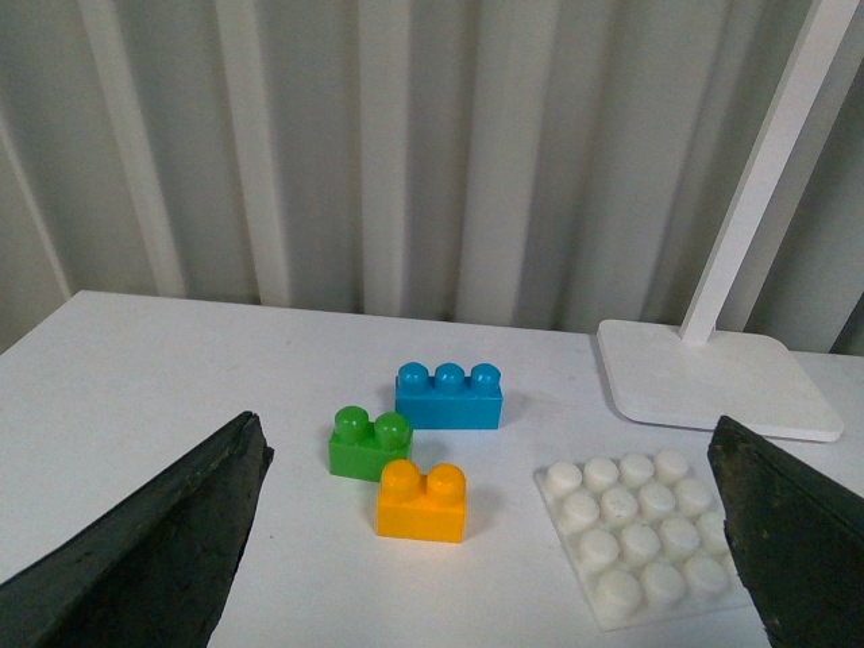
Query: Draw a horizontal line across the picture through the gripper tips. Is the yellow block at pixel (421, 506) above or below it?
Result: Below.
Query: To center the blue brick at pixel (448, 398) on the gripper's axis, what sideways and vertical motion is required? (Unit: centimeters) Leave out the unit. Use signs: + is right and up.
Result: (0.6, -22.7)
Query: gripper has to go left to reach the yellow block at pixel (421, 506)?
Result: Yep.
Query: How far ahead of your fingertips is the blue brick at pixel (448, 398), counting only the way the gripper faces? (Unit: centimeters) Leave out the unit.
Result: 31.0
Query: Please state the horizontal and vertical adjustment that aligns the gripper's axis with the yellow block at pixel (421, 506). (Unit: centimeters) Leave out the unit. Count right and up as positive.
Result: (-1.6, -23.4)
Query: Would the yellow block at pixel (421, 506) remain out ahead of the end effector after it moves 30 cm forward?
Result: Nope.
